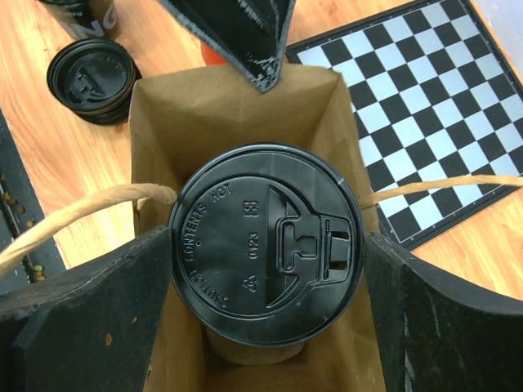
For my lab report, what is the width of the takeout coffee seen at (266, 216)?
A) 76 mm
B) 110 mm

A)

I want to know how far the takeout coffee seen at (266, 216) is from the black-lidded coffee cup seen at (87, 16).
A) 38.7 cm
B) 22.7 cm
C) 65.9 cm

A)

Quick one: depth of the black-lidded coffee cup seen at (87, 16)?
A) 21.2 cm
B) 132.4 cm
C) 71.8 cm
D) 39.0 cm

D)

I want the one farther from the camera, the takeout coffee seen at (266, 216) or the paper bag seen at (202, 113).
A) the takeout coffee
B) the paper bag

B)

